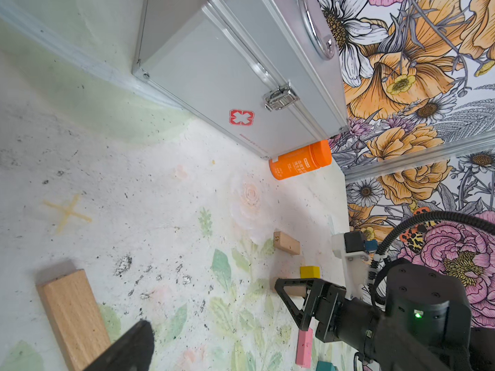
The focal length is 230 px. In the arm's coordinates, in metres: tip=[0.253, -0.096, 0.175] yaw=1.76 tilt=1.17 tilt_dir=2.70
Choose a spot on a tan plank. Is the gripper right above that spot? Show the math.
Tan plank: pixel (67, 296)
Going straight down, the gripper lands at: (96, 320)
Error right in the image ≈ -0.022 m
Error up in the image ≈ 0.016 m
Image right, in the arm's axes = (cos(yaw), sin(yaw)) = (cos(1.76), sin(1.76)) = (-0.188, 0.982)
Image up, in the arm's axes = (-sin(yaw), cos(yaw)) = (-0.982, -0.188)
Move = error right * image right + error up * image up = -0.022 * (-0.188, 0.982) + 0.016 * (-0.982, -0.188) = (-0.012, -0.025) m
Goal = tip + move = (0.253, -0.096) + (-0.012, -0.025) = (0.241, -0.121) m
Length of the move = sqrt((-0.012)^2 + (-0.025)^2) = 0.028 m
Lined up (within 0.02 m)? 0.028 >= 0.02, so no
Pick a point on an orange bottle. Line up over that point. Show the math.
Orange bottle: pixel (308, 158)
Going straight down, the gripper lands at: (96, 320)
Error right in the image ≈ 0.254 m
Error up in the image ≈ 0.229 m
Image right, in the arm's axes = (cos(yaw), sin(yaw)) = (cos(1.76), sin(1.76)) = (-0.188, 0.982)
Image up, in the arm's axes = (-sin(yaw), cos(yaw)) = (-0.982, -0.188)
Move = error right * image right + error up * image up = 0.254 * (-0.188, 0.982) + 0.229 * (-0.982, -0.188) = (-0.273, 0.206) m
Goal = tip + move = (0.253, -0.096) + (-0.273, 0.206) = (-0.020, 0.110) m
Length of the move = sqrt((-0.273)^2 + 0.206^2) = 0.342 m
Lined up before moving (within 0.02 m)? 0.342 >= 0.02, so no
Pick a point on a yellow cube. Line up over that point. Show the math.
Yellow cube: pixel (315, 270)
Going straight down, the gripper lands at: (96, 320)
Error right in the image ≈ 0.367 m
Error up in the image ≈ 0.062 m
Image right, in the arm's axes = (cos(yaw), sin(yaw)) = (cos(1.76), sin(1.76)) = (-0.188, 0.982)
Image up, in the arm's axes = (-sin(yaw), cos(yaw)) = (-0.982, -0.188)
Move = error right * image right + error up * image up = 0.367 * (-0.188, 0.982) + 0.062 * (-0.982, -0.188) = (-0.130, 0.349) m
Goal = tip + move = (0.253, -0.096) + (-0.130, 0.349) = (0.123, 0.253) m
Length of the move = sqrt((-0.130)^2 + 0.349^2) = 0.372 m
Lined up before moving (within 0.02 m)? 0.372 >= 0.02, so no
